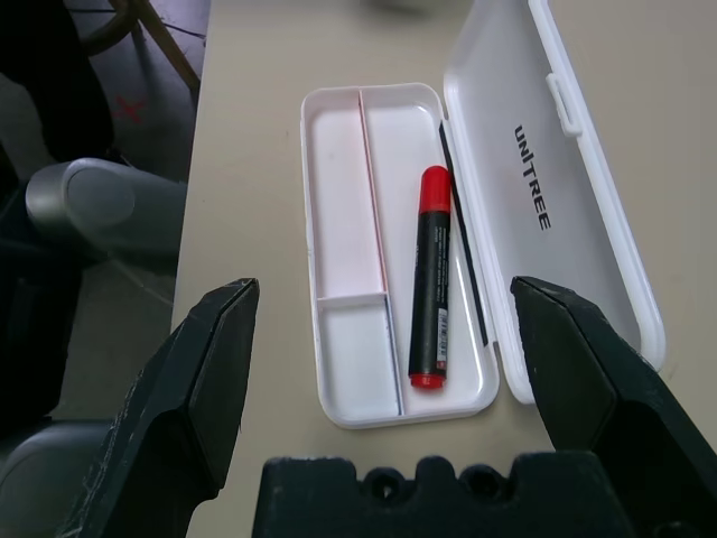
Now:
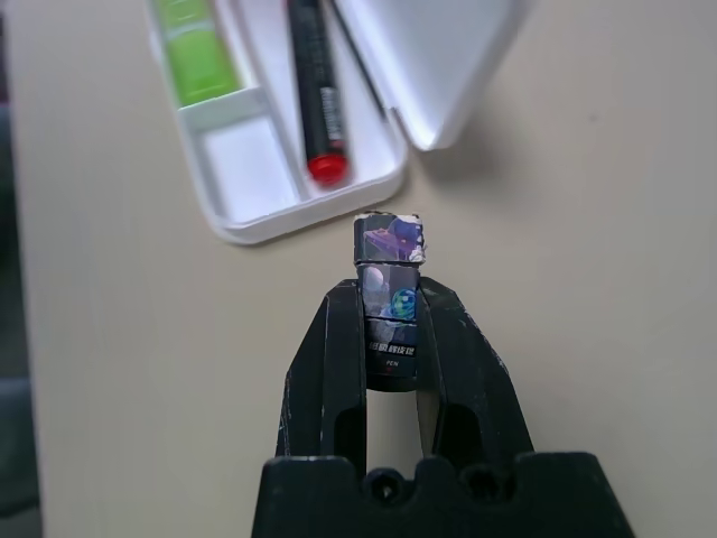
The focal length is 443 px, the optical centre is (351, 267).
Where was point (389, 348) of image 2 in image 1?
out of view
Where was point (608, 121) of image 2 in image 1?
[686, 390]
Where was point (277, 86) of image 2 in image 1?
[398, 287]
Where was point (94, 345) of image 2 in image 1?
hidden
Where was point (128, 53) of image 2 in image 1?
[280, 223]
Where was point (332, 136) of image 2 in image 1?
[438, 357]
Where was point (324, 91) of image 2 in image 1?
[439, 312]
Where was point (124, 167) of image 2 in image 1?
[258, 331]
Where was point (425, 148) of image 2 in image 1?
[516, 396]
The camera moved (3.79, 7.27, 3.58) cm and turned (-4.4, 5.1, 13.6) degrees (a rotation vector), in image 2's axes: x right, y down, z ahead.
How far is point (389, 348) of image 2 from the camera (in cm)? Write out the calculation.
In image 1: out of view, so can't triangulate
Estimated depth ≈ 10.8 cm
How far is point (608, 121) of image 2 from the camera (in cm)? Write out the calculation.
In image 1: (686, 390)
Lens distortion: small
Corrected for the turn = (686, 390) rotated by (4.4, -5.1, -13.6) degrees = (639, 277)
Disparity in y = 277 - 121 = 156 px
Pixels from centre = 277 - 267 = 10 px
Depth = (focal length · move down - pixels from centre · move ahead) / disparity = (443 · 7.27 - 10 · 3.58) / 156 = (3220.61 - 35.8) / 156 = 3184.81 / 156 = 20.4 cm
